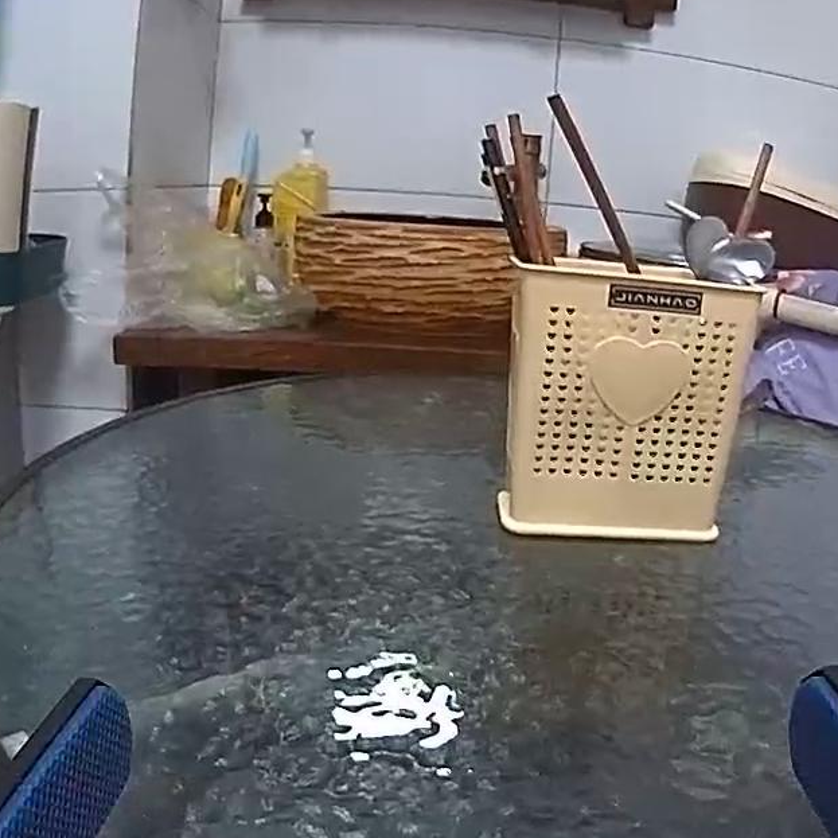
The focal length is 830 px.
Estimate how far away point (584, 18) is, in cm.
130.6
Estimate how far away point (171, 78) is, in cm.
107.4
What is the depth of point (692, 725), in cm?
31.3
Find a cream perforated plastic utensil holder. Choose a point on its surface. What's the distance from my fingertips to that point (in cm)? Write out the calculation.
Where the fingertips would meet: at (461, 656), depth ~ 13.1 cm
Cream perforated plastic utensil holder: at (624, 370), depth ~ 45.1 cm
Ahead = object depth - fingertip depth = 45.1 - 13.1 = 32.0 cm
Right of the fingertips ~ 9.0 cm
Down from the fingertips ~ -7.4 cm
Straight-line distance = sqrt(ahead**2 + right**2 + down**2) = sqrt(32.0**2 + 9.0**2 + (-7.4)**2) = 34.1 cm
